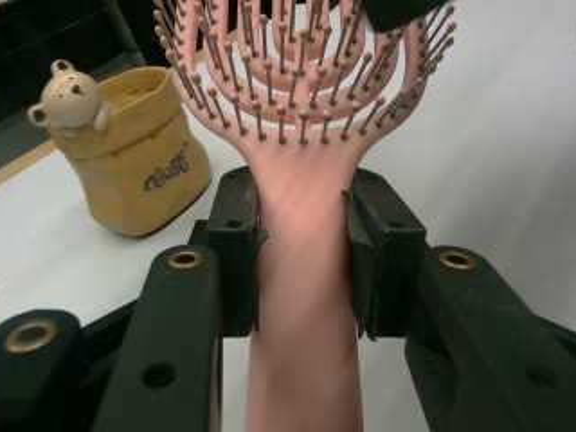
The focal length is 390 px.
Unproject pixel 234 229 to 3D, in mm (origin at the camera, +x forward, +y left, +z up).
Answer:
(76, 10, -3)

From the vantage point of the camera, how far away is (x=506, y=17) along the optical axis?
37.5 centimetres

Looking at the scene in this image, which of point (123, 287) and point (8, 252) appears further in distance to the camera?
point (8, 252)

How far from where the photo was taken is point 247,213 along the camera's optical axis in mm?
82

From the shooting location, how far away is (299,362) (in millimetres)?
88

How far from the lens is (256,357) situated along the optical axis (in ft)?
0.30

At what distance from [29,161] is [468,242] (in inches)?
17.62

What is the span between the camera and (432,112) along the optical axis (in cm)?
27.9

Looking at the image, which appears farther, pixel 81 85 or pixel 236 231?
pixel 81 85

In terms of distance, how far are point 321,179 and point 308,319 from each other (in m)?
0.03

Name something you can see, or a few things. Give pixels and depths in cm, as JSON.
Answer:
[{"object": "brush handle", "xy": [305, 297], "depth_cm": 8.9}, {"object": "small bear", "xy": [72, 92], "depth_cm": 18.1}]

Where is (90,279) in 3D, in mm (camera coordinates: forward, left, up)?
(227, 117, -38)

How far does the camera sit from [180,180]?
0.24m

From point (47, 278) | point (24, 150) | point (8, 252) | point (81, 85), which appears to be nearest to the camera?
point (81, 85)

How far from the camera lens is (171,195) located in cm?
23.8

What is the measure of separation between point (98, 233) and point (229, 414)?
166mm

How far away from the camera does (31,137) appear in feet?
4.84

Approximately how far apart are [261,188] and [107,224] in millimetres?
178
